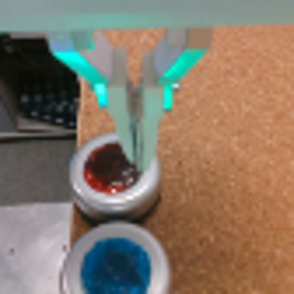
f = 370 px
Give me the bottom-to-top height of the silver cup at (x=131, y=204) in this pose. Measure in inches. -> 1.6 in
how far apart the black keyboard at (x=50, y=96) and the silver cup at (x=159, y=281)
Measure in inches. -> 60.1 in
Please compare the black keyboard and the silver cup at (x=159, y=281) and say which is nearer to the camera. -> the silver cup
